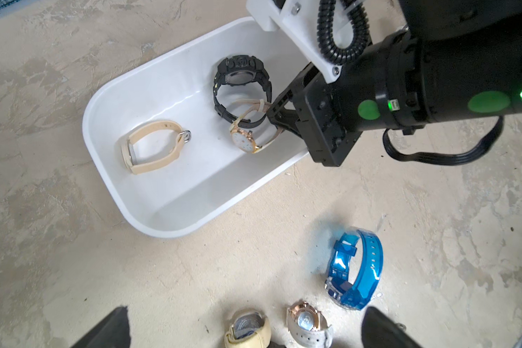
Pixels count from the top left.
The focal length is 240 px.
If you rotated the image a half turn, which side of the blue watch seen at column 351, row 295 would the tan watch seen at column 163, row 125 be on, left or right?
=> Right
With a dark bar growing down from the image's top, would the black watch seen at column 240, row 70 stay uncovered longer than the blue watch seen at column 351, row 295?
=> No
After a vertical cut through the gripper's center, which piece, left or right, should I keep to hold on to the blue watch seen at column 351, row 295?
=> Right
To get the white storage box seen at column 168, row 200 centred in the shot as soon as possible, should the camera turn left or right?
=> Left
If detections are sorted by top-left-origin y in descending order, which comes first, the black watch seen at column 240, row 70 or the blue watch seen at column 351, row 295?
=> The blue watch
Which edge of the image, left or right, is the tan watch seen at column 163, row 125 closer to than the gripper is?
=> Left
